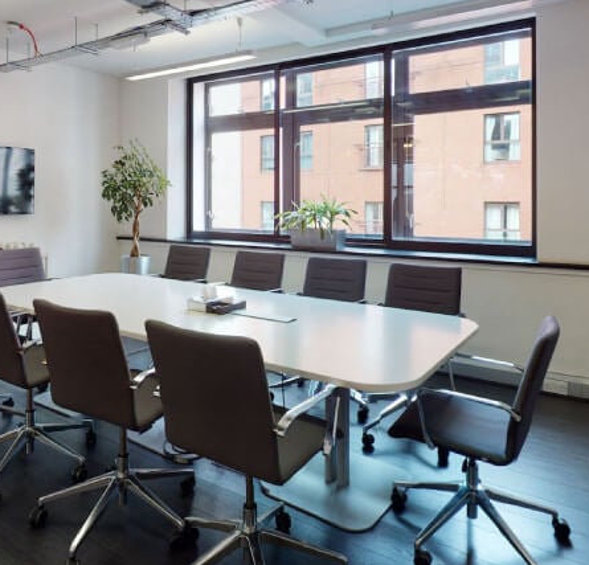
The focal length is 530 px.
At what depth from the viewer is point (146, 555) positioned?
221 cm

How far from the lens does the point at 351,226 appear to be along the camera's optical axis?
5.16 meters

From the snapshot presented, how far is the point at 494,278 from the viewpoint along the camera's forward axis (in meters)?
4.19

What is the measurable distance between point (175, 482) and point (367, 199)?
3.23 metres

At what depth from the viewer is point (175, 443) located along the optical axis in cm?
193

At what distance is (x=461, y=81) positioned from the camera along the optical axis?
450 centimetres

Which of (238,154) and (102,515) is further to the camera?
(238,154)

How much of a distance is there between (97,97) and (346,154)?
3087 millimetres

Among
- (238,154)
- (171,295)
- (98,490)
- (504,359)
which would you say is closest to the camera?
(98,490)

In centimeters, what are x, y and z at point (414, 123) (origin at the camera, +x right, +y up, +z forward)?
(109, 145, 475)

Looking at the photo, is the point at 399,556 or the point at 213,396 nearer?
the point at 213,396

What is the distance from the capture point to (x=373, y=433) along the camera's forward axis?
3.34m

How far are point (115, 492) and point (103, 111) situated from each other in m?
4.85

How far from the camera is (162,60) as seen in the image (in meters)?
5.50

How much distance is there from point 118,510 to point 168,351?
1150 millimetres

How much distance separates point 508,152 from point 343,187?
155 cm

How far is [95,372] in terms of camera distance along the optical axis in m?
2.13

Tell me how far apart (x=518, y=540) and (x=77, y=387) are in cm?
186

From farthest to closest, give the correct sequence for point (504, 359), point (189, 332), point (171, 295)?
point (504, 359), point (171, 295), point (189, 332)

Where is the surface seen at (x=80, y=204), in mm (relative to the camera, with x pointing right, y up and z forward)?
(-2480, 907, 5984)

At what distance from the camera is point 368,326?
270 centimetres

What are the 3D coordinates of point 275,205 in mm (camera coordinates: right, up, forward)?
(-203, 837, 5660)
